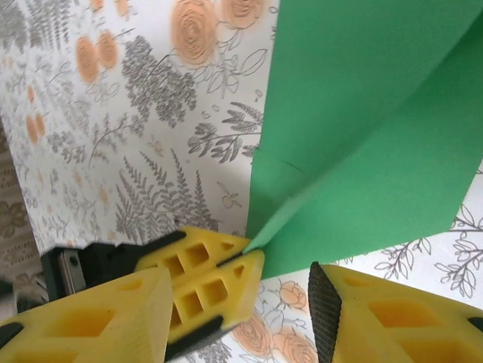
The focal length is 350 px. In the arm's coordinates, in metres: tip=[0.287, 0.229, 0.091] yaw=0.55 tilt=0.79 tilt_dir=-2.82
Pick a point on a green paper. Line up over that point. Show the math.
Green paper: at (395, 71)
Going straight down, the gripper lands at: (372, 192)
Gap right in the image ≈ 0.005 m
Gap up in the image ≈ 0.050 m
Image right, in the arm's axes = (cos(yaw), sin(yaw)) = (cos(0.55), sin(0.55)) = (0.853, 0.523)
Image up, in the arm's axes = (-sin(yaw), cos(yaw)) = (-0.523, 0.853)
Move = gap right × image right + gap up × image up = 0.005 × (0.853, 0.523) + 0.050 × (-0.523, 0.853) = (-0.022, 0.045) m
Target = tip + move = (0.287, 0.229) + (-0.022, 0.045) = (0.265, 0.274) m
Distance to move = √((-0.022)² + 0.045²) = 0.050 m
Lined up already (within 0.02 m)? 0.050 ≥ 0.02, so no
